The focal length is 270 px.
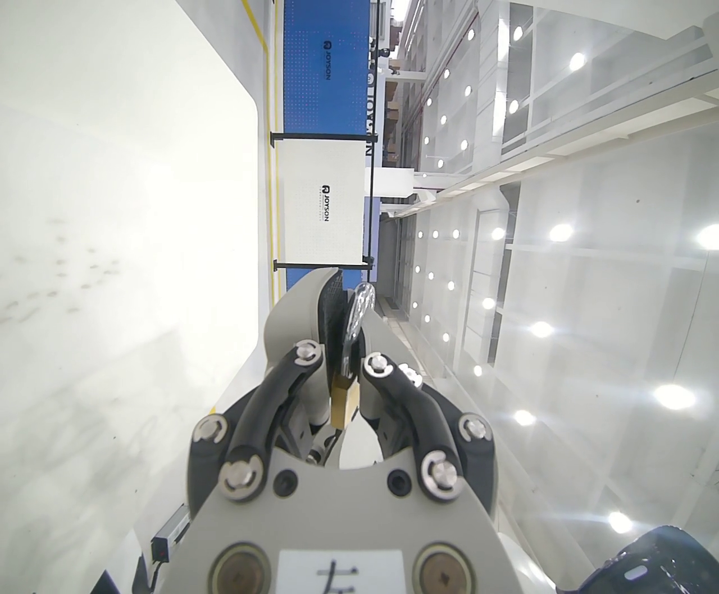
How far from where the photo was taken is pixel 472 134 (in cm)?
557.1

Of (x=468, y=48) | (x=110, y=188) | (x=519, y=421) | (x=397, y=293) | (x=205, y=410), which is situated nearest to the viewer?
(x=110, y=188)

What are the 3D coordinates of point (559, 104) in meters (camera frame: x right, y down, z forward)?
(3.063, -2.790, 3.636)

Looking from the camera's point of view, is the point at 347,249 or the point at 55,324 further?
the point at 347,249

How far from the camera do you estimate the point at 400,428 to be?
0.262 ft

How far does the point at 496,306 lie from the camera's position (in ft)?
17.832

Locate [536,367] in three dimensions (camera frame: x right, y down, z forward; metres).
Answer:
(3.191, 1.202, 4.473)

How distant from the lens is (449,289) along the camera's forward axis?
6.854 meters

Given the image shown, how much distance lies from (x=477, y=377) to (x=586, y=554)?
10.471ft

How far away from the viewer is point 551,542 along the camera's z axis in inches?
156.14

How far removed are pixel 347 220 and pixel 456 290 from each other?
450.6 cm

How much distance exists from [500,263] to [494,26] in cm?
432.0

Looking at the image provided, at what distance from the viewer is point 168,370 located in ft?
1.133

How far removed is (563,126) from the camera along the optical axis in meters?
3.558

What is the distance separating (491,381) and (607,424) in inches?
83.25

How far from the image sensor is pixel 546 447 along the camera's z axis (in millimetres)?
4228

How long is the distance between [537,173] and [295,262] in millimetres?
4364

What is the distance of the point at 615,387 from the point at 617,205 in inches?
94.91

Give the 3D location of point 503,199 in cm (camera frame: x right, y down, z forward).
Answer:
(301.2, -190.5, 516.4)

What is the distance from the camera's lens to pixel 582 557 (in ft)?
11.391

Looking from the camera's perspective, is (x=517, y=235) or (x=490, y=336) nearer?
(x=517, y=235)

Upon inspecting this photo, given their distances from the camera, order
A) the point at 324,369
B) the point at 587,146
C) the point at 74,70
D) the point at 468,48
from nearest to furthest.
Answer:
the point at 324,369, the point at 74,70, the point at 587,146, the point at 468,48

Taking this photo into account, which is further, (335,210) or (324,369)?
(335,210)
